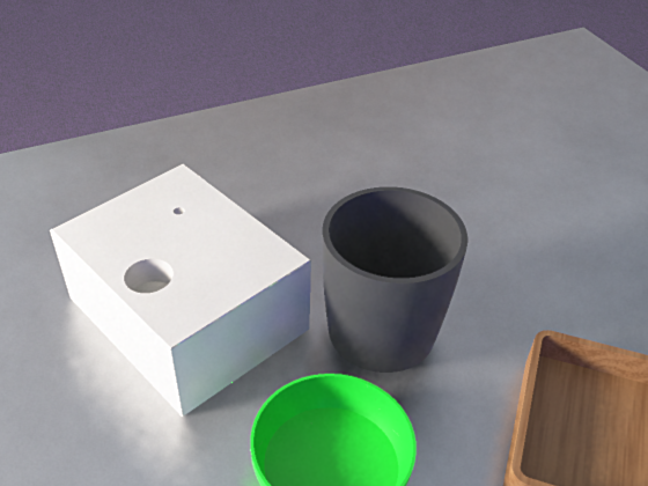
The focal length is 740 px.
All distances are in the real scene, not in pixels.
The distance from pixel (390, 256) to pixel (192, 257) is 0.096 metres.
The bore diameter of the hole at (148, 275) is 0.021 metres.
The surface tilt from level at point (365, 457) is 0 deg.
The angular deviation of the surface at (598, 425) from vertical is 90 deg.
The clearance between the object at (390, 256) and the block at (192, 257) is 0.005 metres.
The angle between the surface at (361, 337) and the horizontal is 85 deg.
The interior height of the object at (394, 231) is 0.059 metres.
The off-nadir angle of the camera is 47 deg.
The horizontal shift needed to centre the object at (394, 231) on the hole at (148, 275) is 0.105 metres.
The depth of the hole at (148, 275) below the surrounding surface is 0.014 metres.
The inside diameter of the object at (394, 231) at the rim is 0.055 metres.
